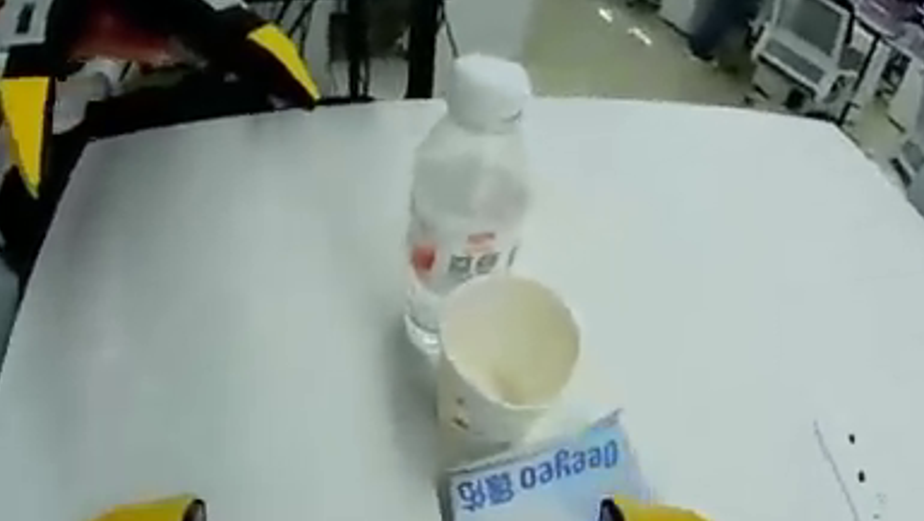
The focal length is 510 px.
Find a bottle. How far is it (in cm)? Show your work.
Pixel: (464, 234)
Edges: (408, 205), (525, 216)
Size in the image = √((525 - 408)² + (216 - 205)²) = 118 px
True size ≈ 5.5 cm
Distance from the camera = focal length · true size / size in the image = 510 · 5.5 / 118 = 23.8 cm
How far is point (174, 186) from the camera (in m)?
0.418
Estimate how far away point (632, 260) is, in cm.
37.4
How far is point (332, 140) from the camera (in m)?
0.470
